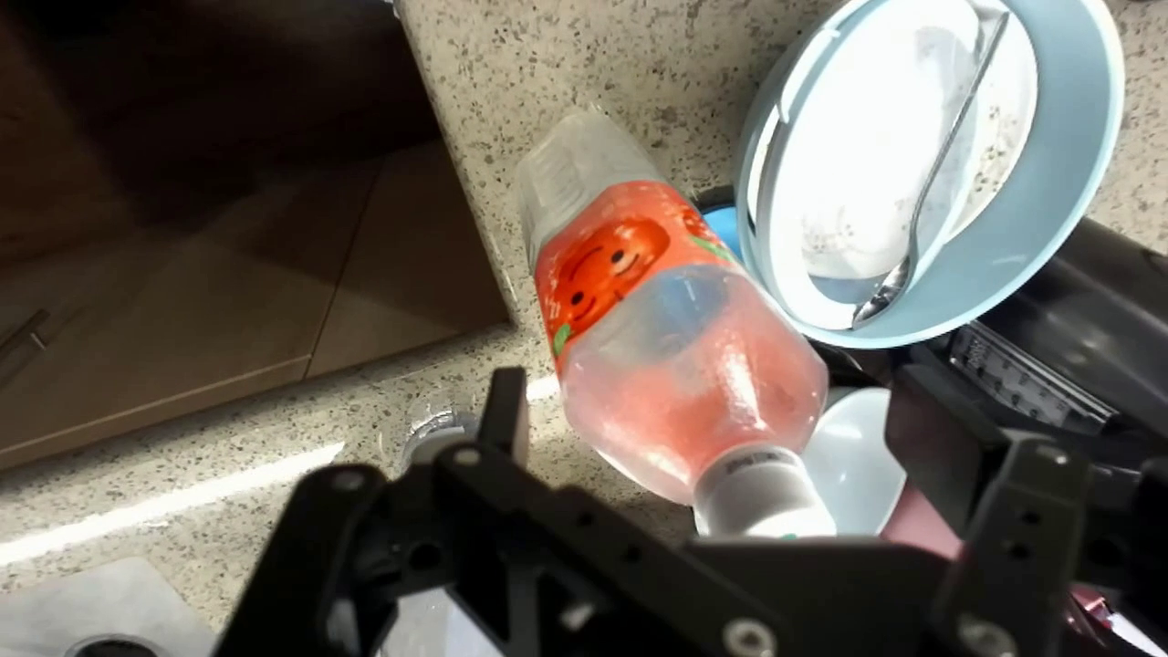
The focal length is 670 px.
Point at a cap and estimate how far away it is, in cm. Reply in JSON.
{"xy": [756, 498], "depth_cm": 17.3}
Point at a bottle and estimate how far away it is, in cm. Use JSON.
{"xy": [687, 368], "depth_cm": 19.7}
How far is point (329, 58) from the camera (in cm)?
113.1
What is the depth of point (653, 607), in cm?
7.4
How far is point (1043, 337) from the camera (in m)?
0.420
